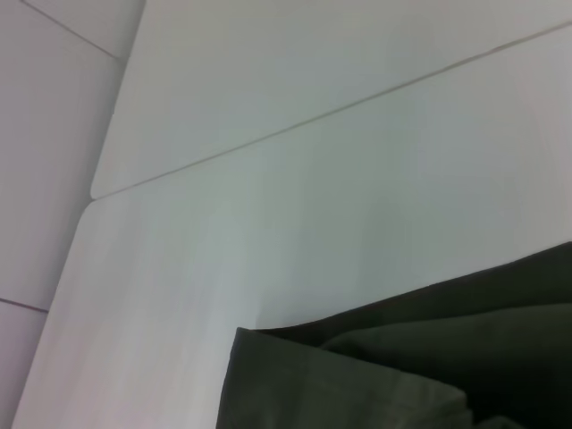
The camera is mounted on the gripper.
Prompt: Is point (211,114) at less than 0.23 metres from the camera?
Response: No.

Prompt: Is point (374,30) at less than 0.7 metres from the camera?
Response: Yes.

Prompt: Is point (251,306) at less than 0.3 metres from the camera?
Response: No.

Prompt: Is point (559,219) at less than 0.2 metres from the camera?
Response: No.

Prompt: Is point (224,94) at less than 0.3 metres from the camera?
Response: No.

